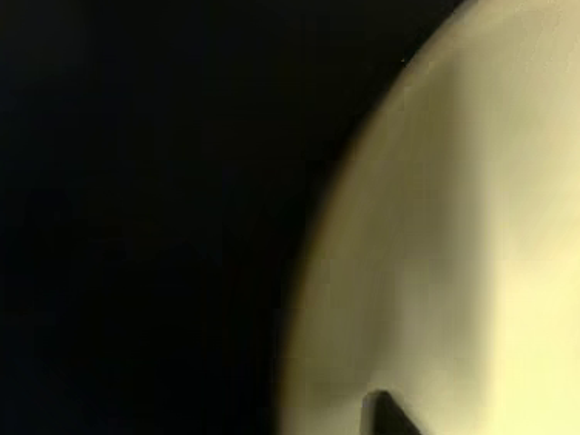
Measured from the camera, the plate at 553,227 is 127 millimeters away.
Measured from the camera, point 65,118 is 76 millimeters away.
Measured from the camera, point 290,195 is 96 millimeters away.
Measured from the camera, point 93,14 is 76 millimeters away.
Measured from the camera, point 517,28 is 113 millimeters away.
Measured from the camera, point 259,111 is 90 millimeters away.
